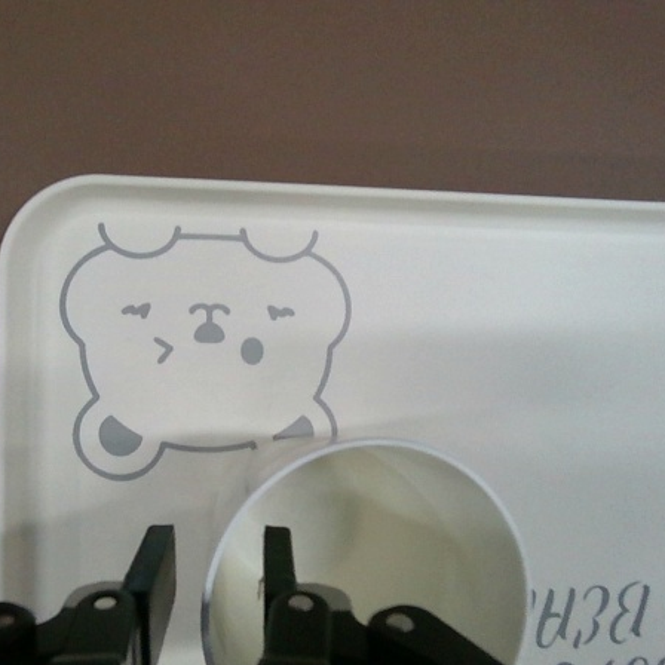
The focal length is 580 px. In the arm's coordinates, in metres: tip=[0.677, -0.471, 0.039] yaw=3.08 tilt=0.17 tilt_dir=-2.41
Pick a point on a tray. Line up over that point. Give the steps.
Tray: pixel (533, 337)
Spot straight below the gripper: (216, 580)
Error right in the image ≈ 0.126 m
Error up in the image ≈ 0.072 m
Image right, in the arm's axes = (cos(yaw), sin(yaw)) = (cos(3.08), sin(3.08)) = (-0.998, 0.062)
Image up, in the arm's axes = (-sin(yaw), cos(yaw)) = (-0.062, -0.998)
Move = error right * image right + error up * image up = 0.126 * (-0.998, 0.062) + 0.072 * (-0.062, -0.998) = (-0.130, -0.064) m
Target = tip + move = (0.677, -0.471) + (-0.130, -0.064) = (0.547, -0.535) m
Distance to move = sqrt((-0.130)^2 + (-0.064)^2) = 0.145 m
Lined up to begin with (within 0.02 m)? 0.145 >= 0.02, so no
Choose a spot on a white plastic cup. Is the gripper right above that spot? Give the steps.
White plastic cup: pixel (394, 526)
Spot straight below the gripper: (216, 580)
Error right in the image ≈ 0.064 m
Error up in the image ≈ 0.006 m
Image right, in the arm's axes = (cos(yaw), sin(yaw)) = (cos(3.08), sin(3.08)) = (-0.998, 0.062)
Image up, in the arm's axes = (-sin(yaw), cos(yaw)) = (-0.062, -0.998)
Move = error right * image right + error up * image up = 0.064 * (-0.998, 0.062) + 0.006 * (-0.062, -0.998) = (-0.064, -0.002) m
Target = tip + move = (0.677, -0.471) + (-0.064, -0.002) = (0.613, -0.473) m
Distance to move = sqrt((-0.064)^2 + (-0.002)^2) = 0.064 m
Lined up (within 0.02 m)? 0.064 >= 0.02, so no
